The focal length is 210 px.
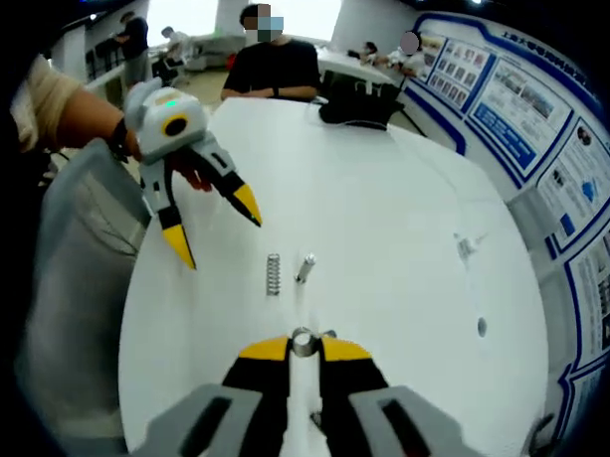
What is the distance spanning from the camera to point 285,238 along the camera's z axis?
0.292 meters

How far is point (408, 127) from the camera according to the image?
2.785m

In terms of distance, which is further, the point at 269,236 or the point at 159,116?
the point at 269,236

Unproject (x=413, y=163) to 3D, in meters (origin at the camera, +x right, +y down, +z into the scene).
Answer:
(0.303, -0.187, 0.513)

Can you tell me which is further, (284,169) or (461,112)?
(461,112)

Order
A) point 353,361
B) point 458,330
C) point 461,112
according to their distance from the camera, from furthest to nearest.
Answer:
point 461,112 > point 458,330 > point 353,361

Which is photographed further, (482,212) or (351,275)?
(482,212)

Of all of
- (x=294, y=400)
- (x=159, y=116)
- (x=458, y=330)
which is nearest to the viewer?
(x=159, y=116)

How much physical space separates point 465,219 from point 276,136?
0.517 m

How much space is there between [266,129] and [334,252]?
343 mm

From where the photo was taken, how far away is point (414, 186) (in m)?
0.444

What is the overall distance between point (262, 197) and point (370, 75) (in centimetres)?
192.4

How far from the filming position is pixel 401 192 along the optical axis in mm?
416

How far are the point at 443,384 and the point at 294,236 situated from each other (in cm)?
33.3

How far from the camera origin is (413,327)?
9.76 inches

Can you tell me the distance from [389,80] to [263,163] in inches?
76.20

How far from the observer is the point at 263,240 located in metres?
0.284

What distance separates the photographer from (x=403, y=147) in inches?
21.88

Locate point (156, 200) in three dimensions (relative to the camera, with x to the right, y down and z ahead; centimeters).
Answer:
(-14.9, -3.1, 17.1)

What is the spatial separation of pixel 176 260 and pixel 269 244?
131 mm

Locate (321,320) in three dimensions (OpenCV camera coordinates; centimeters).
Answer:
(2.0, 11.1, 23.6)

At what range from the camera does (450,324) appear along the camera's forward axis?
259 mm

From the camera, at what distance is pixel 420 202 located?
414mm
